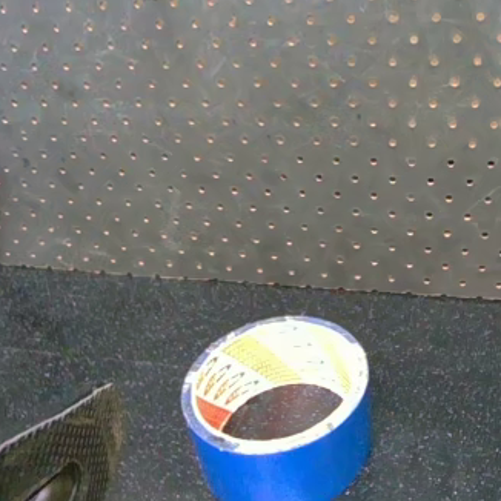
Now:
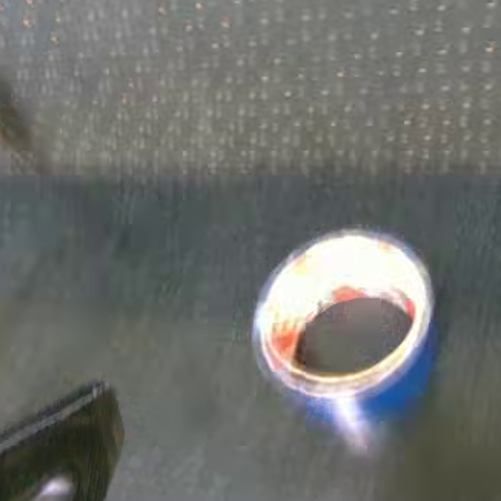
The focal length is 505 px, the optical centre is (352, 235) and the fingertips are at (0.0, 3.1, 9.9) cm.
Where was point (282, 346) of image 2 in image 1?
[209, 415]
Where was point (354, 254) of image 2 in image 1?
[295, 332]
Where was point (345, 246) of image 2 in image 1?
[288, 323]
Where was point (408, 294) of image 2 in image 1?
[344, 372]
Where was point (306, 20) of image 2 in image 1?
[281, 144]
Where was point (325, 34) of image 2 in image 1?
[295, 158]
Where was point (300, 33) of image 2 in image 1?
[273, 154]
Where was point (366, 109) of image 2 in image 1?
[321, 231]
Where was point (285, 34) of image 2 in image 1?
[260, 154]
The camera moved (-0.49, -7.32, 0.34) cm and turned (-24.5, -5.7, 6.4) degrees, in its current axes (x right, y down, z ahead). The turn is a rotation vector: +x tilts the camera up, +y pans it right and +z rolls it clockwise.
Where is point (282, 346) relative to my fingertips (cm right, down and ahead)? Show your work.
Same point in image 1: (209, 415)
Lens distortion: small
Without the rotation = (209, 415) rotated by (24.5, 5.7, -6.4) degrees = (277, 202)
Disparity in y = 202 − 346 = -144 px
Pixels from centre = 202 − 235 = -33 px
Depth = (focal length × move down − pixels from centre × move ahead) / disparity = (505 × (-7.32) − (-33) × 0.34) / (-144) = (-3696.6 − (-11.22)) / (-144) = -3685.38 / (-144) = 25.6 cm
Right of the camera = (x − centre x) × depth / focal length = (282 − 352) × 25.6 / 505 = -3.5 cm
Down from the camera = (y − centre y) × depth / focal length = (346 − 235) × 25.6 / 505 = 5.6 cm
Offset = (right, down, depth) − fingertips = (-3.5, 5.6, 25.6) − (0.0, 3.1, 9.9) = (-3.5, 2.5, 15.7) cm
If I closed now, would that point be between the fingertips? no
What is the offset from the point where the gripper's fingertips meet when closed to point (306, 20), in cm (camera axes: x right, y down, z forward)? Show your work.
Same point in image 1: (281, 144)
Lens distortion: small
Without the rotation = (281, 144) rotated by (24.5, 5.7, -6.4) degrees = (299, -104)
Disparity in y = -104 − 20 = -124 px
Pixels from centre = -104 − 235 = -339 px
Depth = (focal length × move down − pixels from centre × move ahead) / disparity = (505 × (-7.32) − (-339) × 0.34) / (-124) = (-3696.6 − (-115.26)) / (-124) = -3581.34 / (-124) = 28.9 cm
Right of the camera = (x − centre x) × depth / focal length = (306 − 352) × 28.9 / 505 = -2.6 cm
Down from the camera = (y − centre y) × depth / focal length = (20 − 235) × 28.9 / 505 = -12.3 cm
Offset = (right, down, depth) − fingertips = (-2.6, -12.3, 28.9) − (0.0, 3.1, 9.9) = (-2.6, -15.4, 19.0) cm
If I closed now, would that point be between the fingertips? no
